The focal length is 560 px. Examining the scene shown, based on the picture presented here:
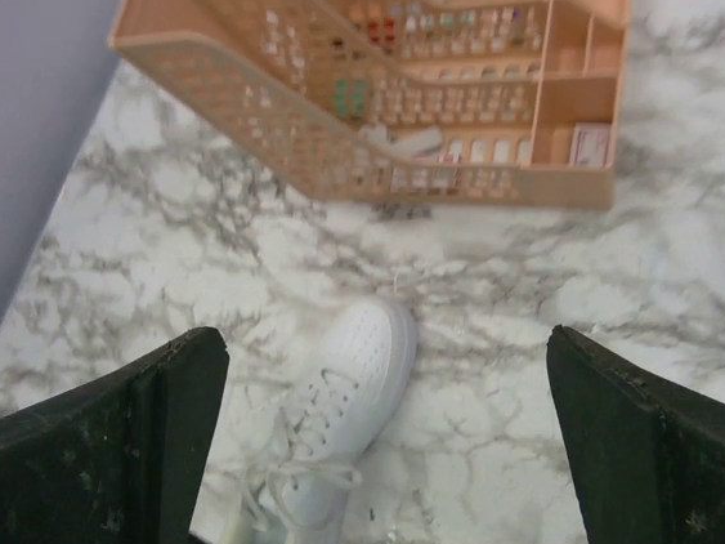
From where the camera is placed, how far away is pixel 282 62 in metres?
0.507

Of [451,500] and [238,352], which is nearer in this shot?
[451,500]

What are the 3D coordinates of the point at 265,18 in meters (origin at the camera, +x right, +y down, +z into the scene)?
(-0.077, -0.202, 0.451)

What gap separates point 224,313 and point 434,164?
0.302 meters

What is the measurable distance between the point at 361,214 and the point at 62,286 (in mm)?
431

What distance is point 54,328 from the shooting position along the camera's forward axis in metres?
0.743

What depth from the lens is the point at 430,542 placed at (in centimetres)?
47.8

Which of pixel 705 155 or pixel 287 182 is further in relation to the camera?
pixel 287 182

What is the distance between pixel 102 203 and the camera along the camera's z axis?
0.771 metres

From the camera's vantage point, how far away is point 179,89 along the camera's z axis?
42.9cm

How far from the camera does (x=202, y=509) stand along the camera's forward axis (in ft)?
1.906

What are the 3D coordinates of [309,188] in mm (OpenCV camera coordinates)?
(-54, -87, 592)

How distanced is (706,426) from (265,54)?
48.8 centimetres

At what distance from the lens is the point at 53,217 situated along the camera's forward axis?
0.806 m

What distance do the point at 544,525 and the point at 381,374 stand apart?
0.179 meters

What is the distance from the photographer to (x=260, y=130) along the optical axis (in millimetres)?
475

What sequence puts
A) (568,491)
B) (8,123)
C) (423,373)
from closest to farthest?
(568,491)
(423,373)
(8,123)

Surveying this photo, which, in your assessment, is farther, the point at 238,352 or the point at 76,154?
the point at 76,154

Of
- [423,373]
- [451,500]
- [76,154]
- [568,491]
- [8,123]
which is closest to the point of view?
[568,491]

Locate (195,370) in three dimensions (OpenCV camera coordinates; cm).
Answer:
(-3.8, 2.3, 13.1)

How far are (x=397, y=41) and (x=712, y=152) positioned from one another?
0.325 meters

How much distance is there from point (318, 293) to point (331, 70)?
0.727ft

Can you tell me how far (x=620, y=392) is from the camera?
0.095 metres
